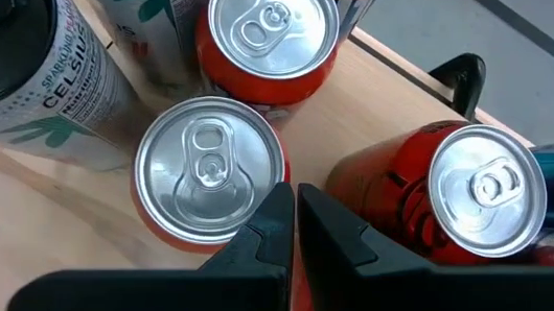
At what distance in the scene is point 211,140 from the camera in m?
0.125

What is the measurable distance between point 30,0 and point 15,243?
23.7 centimetres

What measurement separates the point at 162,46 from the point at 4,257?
217 mm

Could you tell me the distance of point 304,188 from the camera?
3.96 inches

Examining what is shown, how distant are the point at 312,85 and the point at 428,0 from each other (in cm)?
142.9

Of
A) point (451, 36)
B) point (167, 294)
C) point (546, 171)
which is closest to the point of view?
point (167, 294)

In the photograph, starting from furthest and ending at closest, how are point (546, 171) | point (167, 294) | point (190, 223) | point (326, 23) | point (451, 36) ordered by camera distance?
1. point (451, 36)
2. point (546, 171)
3. point (326, 23)
4. point (190, 223)
5. point (167, 294)

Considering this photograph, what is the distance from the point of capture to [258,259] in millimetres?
61

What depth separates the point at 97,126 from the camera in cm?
13.4

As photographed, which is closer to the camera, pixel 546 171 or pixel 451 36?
pixel 546 171

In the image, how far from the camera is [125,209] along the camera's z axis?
271 millimetres

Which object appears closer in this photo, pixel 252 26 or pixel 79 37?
pixel 79 37

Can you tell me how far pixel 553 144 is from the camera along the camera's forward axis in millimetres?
190

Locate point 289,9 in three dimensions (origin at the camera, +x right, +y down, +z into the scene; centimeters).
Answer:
(0.5, -6.0, 13.8)

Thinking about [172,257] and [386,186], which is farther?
[172,257]

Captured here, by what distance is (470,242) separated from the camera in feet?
0.440

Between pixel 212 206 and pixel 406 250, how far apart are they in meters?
0.073

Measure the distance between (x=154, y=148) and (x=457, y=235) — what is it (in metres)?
0.120

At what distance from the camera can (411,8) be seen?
4.243 ft

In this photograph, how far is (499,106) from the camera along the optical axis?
1304mm

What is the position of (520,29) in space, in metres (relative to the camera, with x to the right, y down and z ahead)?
(0.998, -0.517, 1.379)

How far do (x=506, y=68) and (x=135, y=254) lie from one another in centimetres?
154.0

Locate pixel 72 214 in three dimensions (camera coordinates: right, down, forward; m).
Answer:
(-0.161, 0.047, 0.264)
